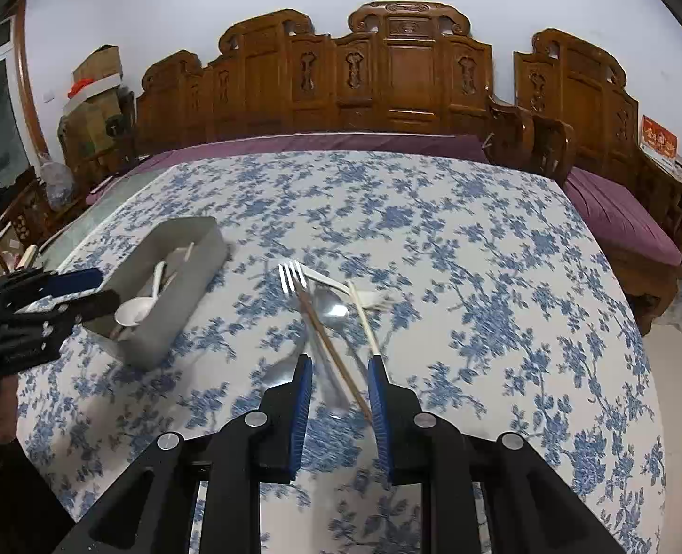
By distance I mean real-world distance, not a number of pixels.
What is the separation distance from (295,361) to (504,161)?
32.76 inches

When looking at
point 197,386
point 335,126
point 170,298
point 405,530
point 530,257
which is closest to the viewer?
point 405,530

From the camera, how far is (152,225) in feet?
1.59

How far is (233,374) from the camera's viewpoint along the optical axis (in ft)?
0.80

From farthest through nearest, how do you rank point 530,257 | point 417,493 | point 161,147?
1. point 161,147
2. point 530,257
3. point 417,493

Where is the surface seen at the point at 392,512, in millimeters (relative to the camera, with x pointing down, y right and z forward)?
(163, 36, 150)

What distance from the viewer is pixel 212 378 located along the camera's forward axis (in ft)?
0.79

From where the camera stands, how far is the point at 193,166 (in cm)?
70.7

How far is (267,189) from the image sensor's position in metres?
0.52

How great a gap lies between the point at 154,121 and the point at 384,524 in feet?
7.02

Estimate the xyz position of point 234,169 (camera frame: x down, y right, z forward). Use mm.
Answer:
(-261, -254, 632)

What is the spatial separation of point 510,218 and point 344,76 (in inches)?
42.13

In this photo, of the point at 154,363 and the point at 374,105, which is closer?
the point at 154,363

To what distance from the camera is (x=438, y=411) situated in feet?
0.67

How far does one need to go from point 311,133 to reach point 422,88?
0.53 metres

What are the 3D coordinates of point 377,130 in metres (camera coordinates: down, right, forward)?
(-0.642, 0.158, 1.147)

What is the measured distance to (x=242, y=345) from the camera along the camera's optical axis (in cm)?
26.8

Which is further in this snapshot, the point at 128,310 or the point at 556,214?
the point at 556,214

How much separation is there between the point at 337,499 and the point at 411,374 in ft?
0.40

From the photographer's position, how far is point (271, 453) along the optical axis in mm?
66

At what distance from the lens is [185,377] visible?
242 millimetres

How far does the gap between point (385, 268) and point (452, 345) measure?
12.2cm

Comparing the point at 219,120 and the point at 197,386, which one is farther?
the point at 219,120
